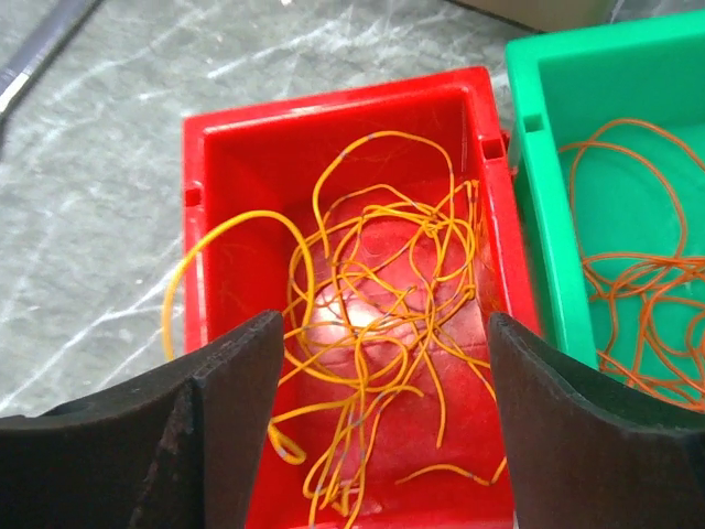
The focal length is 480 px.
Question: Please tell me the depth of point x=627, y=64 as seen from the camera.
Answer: 17.1cm

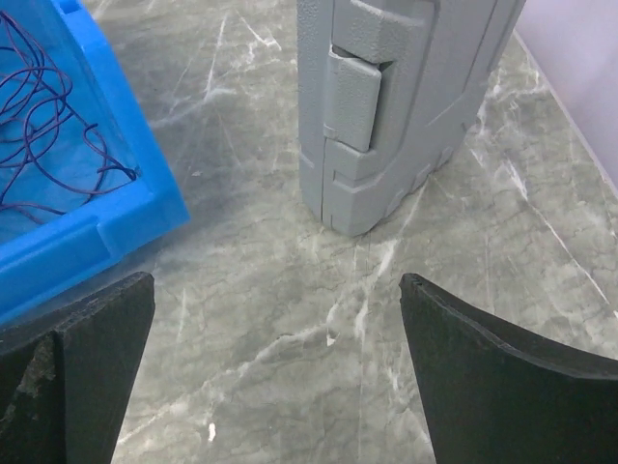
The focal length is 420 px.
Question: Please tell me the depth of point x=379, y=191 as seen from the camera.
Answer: 20.8cm

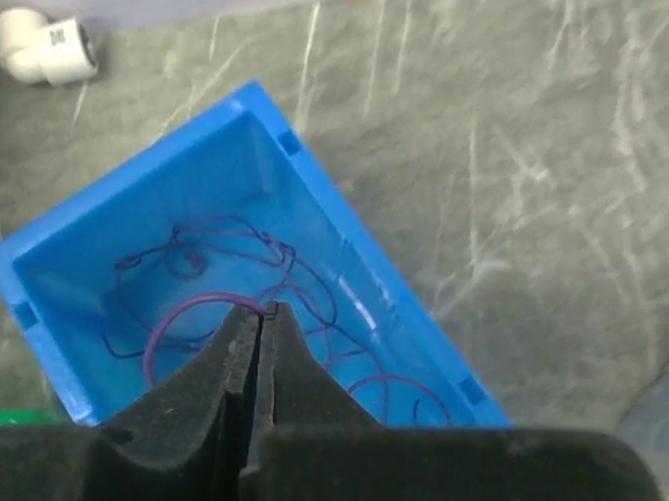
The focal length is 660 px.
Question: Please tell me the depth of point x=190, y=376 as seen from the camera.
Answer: 9.6cm

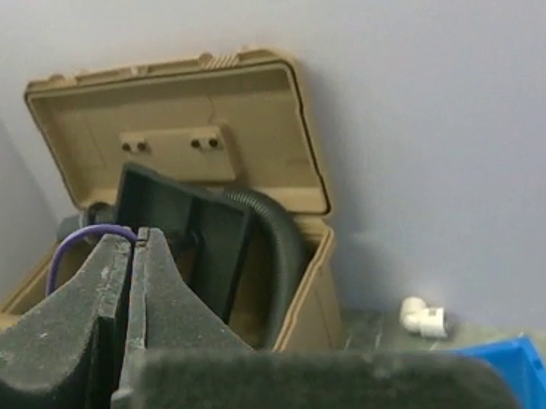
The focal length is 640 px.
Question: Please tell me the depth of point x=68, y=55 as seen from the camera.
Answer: 88.2cm

